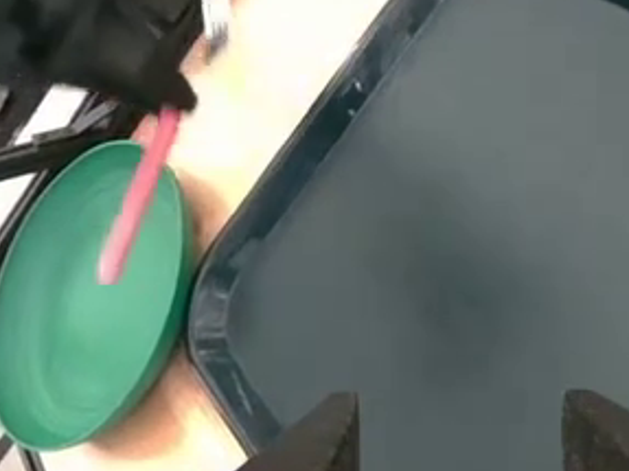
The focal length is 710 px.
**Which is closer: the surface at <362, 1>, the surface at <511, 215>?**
The surface at <511, 215>

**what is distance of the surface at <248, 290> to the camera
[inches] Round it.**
Approx. 20 inches

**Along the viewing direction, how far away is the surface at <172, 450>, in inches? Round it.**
Approx. 20 inches

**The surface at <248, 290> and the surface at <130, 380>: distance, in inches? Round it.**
Approx. 5 inches

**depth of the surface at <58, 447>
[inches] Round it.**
Approx. 21 inches

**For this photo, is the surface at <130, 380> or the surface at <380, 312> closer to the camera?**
The surface at <380, 312>

